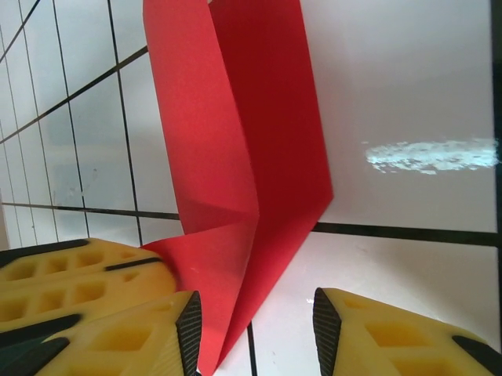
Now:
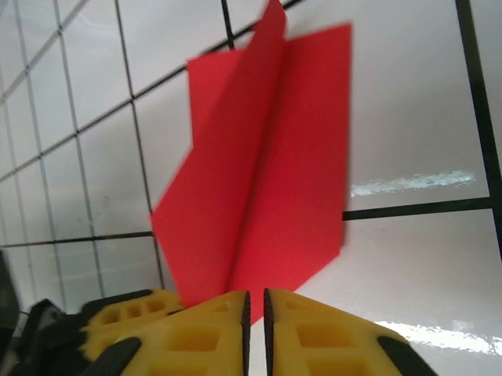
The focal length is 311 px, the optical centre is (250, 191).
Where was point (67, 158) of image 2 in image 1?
[61, 124]
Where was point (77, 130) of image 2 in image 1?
[69, 96]
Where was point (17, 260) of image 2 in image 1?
[22, 220]
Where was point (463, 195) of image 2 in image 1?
[463, 226]
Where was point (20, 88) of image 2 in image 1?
[18, 42]
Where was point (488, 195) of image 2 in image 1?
[494, 231]
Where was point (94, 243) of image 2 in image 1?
[85, 214]
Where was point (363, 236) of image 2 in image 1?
[343, 254]
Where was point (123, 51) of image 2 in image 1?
[109, 10]
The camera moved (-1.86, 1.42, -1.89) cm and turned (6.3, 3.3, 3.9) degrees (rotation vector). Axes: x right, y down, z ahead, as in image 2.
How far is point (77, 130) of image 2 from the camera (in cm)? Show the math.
Match in image 1: (69, 96)
Lens distortion: small
Corrected for the turn = (69, 96) rotated by (-6.3, -3.3, -3.9) degrees = (44, 143)
Parallax in x = 44 - 77 = -33 px
Pixels from centre = 44 - 250 = -206 px
Depth = (focal length × move right - pixels from centre × move ahead) / parallax = (311 × (-1.86) - (-206) × (-1.89)) / (-33) = (-578.46 - 389.34) / (-33) = -967.8 / (-33) = 29.3 cm
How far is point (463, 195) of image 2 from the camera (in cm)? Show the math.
Match in image 1: (463, 226)
Lens distortion: small
Corrected for the turn = (463, 226) rotated by (-6.3, -3.3, -3.9) degrees = (444, 245)
Parallax in y = 245 - 195 = 50 px
Pixels from centre = 245 - 191 = 54 px
Depth = (focal length × move down - pixels from centre × move ahead) / parallax = (311 × 1.42 - 54 × (-1.89)) / 50 = (441.62 - (-102.06)) / 50 = 543.68 / 50 = 10.9 cm
